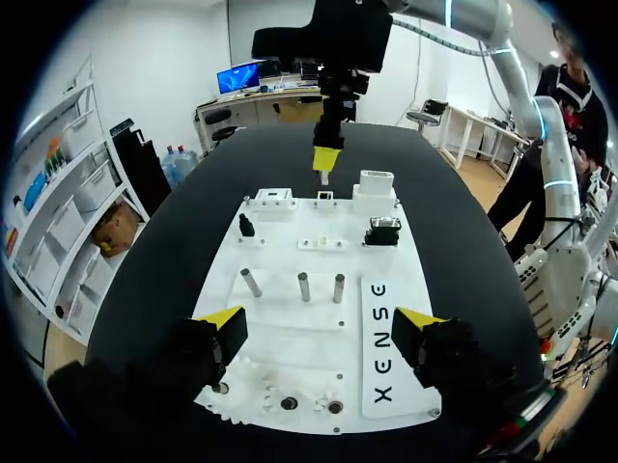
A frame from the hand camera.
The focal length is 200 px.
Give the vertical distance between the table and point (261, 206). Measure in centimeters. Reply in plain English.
Relative to the table, the height of point (261, 206) is 1.6 cm.
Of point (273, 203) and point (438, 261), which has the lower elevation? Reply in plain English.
Of point (273, 203) and point (438, 261), point (438, 261) is lower.
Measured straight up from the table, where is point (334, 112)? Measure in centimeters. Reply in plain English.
Point (334, 112) is 15.8 cm above the table.
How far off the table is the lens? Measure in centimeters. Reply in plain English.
The camera is 19.1 cm above the table.
